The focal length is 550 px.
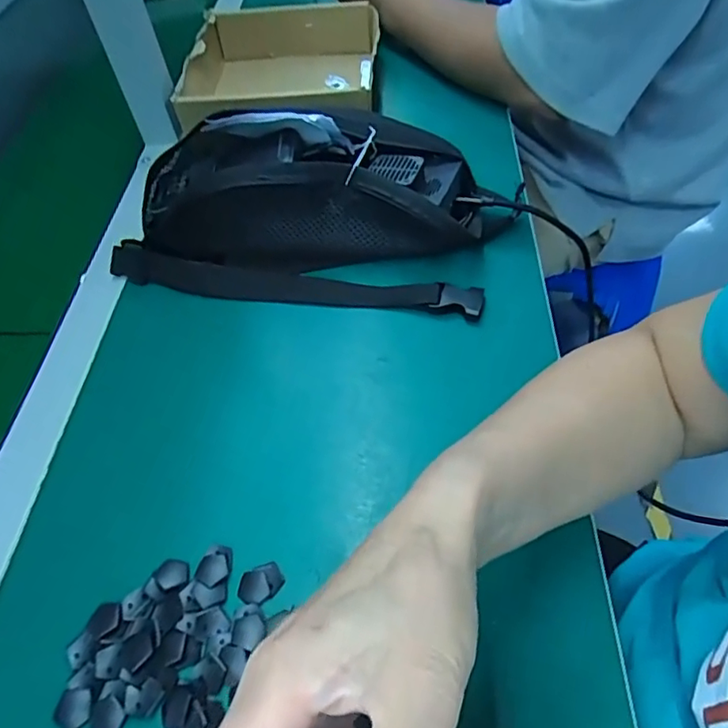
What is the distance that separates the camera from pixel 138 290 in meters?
0.458

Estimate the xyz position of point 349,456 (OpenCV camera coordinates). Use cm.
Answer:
(-1.0, 6.0, 35.9)

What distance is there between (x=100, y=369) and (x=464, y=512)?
0.327m

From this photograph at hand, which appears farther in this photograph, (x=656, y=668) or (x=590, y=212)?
(x=590, y=212)

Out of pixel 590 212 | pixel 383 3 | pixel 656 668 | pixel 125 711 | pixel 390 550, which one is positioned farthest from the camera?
pixel 590 212

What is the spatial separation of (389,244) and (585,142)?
0.394 meters

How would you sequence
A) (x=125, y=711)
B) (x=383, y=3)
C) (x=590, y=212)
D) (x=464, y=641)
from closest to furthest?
(x=464, y=641)
(x=125, y=711)
(x=383, y=3)
(x=590, y=212)

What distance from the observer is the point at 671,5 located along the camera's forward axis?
525 millimetres

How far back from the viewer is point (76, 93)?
54.5 centimetres

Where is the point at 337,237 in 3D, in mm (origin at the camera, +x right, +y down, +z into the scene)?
(-22, -103, 446)

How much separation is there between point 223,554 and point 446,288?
9.76 inches

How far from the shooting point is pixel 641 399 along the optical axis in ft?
0.862

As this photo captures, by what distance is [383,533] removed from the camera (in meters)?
0.196

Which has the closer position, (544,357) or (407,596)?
(407,596)

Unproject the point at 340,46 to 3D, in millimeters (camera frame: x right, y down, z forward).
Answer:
(-29, -395, 683)

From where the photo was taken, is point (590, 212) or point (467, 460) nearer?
point (467, 460)

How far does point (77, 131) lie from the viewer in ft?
1.869

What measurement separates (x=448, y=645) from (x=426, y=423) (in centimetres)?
22.0

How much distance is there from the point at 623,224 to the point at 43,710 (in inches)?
31.28

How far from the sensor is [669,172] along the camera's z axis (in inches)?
27.51

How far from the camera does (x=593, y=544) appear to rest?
31.1 centimetres

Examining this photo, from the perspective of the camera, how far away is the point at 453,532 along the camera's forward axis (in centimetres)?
18.9

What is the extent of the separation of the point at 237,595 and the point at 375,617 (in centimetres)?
17.1
